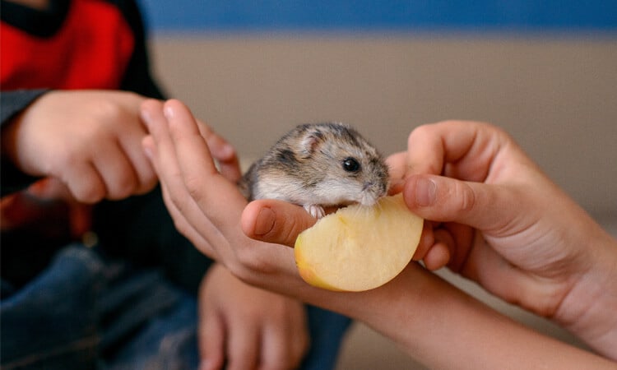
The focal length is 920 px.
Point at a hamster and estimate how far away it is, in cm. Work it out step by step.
Position in the image: (319, 168)
Endpoints: (245, 173), (385, 165)
Apparent size = √((385 - 245)² + (173 - 165)²) = 140 px
Physical size ≈ 7.1 cm
Distance from the camera = focal length × physical size / apparent size = 920 × 7.1 / 140 = 46.7 cm
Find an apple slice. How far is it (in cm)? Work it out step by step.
Position in the image: (359, 245)
Endpoints: (298, 268), (423, 222)
Apparent size = √((423 - 298)² + (268 - 222)²) = 133 px
Physical size ≈ 6.2 cm
Distance from the camera = focal length × physical size / apparent size = 920 × 6.2 / 133 = 42.9 cm
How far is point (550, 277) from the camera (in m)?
0.53
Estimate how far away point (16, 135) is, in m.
0.55
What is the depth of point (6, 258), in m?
0.63
